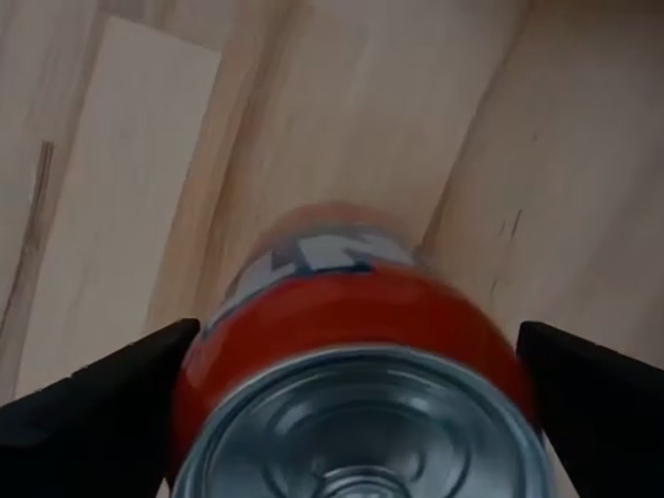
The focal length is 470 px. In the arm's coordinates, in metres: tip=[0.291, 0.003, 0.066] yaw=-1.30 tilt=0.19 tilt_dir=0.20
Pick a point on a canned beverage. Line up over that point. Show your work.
Canned beverage: pixel (352, 410)
Where the gripper would land: (364, 344)
Error right in the picture ≈ -0.006 m
Error up in the picture ≈ 0.006 m, after correcting for the viewing angle (in raw pixels, the point is below the landing spot)
Picture right, in the arm's axes = (cos(yaw), sin(yaw)) = (cos(-1.30), sin(-1.30)) = (0.267, -0.964)
Picture up, in the arm's axes = (-sin(yaw), cos(yaw)) = (0.964, 0.267)
Move = error right × picture right + error up × picture up = -0.006 × (0.267, -0.964) + 0.006 × (0.964, 0.267) = (0.004, 0.007) m
Target = tip + move = (0.291, 0.003) + (0.004, 0.007) = (0.295, 0.010) m
Distance to move = √(0.004² + 0.007²) = 0.008 m
Lined up before the move (within 0.02 m)? 0.008 < 0.02, so yes
